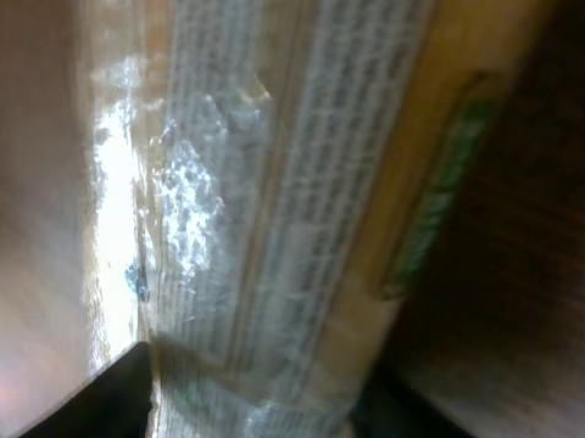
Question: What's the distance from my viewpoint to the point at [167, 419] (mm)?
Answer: 87 mm

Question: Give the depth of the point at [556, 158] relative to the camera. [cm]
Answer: 7 cm

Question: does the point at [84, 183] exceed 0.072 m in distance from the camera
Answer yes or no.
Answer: yes

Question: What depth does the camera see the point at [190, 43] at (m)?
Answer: 0.06 m

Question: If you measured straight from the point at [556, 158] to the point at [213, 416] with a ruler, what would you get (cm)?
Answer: 8 cm

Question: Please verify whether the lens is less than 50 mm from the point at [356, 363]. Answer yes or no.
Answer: no

